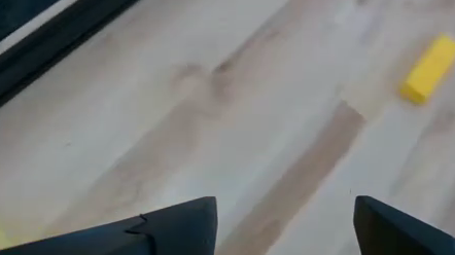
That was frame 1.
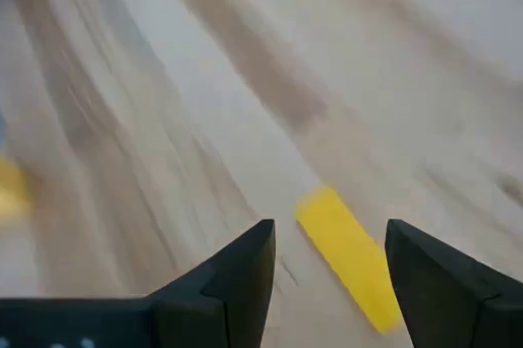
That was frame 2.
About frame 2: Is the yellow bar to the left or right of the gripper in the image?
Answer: right
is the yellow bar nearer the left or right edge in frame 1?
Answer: right
